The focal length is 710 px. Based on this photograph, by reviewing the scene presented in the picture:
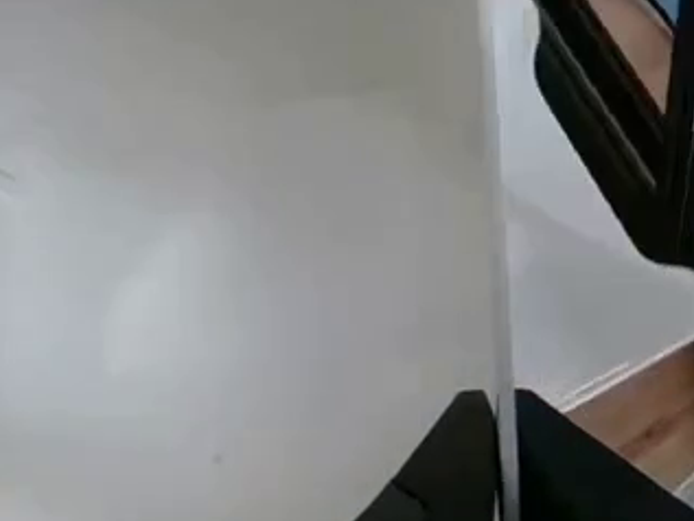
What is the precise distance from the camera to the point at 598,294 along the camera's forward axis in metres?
0.302

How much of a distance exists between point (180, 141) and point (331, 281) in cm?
7.0

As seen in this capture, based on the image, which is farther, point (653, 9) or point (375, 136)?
point (653, 9)

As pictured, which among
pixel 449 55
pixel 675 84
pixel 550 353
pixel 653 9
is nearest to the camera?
pixel 449 55

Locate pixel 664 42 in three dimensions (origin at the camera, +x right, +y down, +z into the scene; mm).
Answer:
(248, -170, 532)

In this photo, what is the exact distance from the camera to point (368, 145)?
0.753ft

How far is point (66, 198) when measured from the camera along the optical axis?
251 millimetres

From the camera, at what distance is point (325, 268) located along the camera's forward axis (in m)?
0.229

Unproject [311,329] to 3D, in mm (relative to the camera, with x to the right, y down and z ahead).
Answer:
(-10, 22, 225)

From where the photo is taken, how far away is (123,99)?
0.799ft

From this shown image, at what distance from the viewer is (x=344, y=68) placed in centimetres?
23.0

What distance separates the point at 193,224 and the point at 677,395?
0.281 meters

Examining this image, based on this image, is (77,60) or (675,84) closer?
(77,60)

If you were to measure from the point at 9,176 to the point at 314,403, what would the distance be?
0.131 metres

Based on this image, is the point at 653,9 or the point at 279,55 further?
the point at 653,9

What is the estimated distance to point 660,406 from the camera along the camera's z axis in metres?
0.362

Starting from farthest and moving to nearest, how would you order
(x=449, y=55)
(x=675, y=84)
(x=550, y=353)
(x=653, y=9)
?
(x=653, y=9), (x=675, y=84), (x=550, y=353), (x=449, y=55)

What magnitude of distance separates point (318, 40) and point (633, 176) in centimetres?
26.2

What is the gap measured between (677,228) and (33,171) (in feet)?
1.086

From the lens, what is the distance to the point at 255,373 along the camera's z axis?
0.740 feet

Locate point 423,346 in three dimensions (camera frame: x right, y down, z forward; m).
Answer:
(0.024, 0.027, 0.214)

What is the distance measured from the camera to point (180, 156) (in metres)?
0.244

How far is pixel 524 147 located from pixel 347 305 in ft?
0.522
